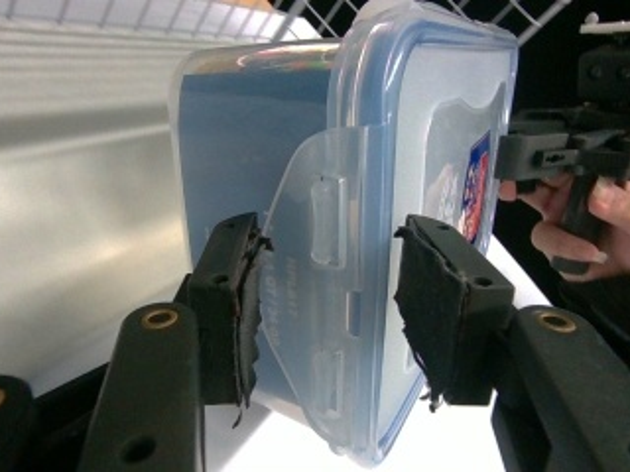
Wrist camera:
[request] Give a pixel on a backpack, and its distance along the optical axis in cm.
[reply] No backpack in this image
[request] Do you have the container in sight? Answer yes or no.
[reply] Yes
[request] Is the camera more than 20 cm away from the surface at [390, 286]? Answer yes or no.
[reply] No
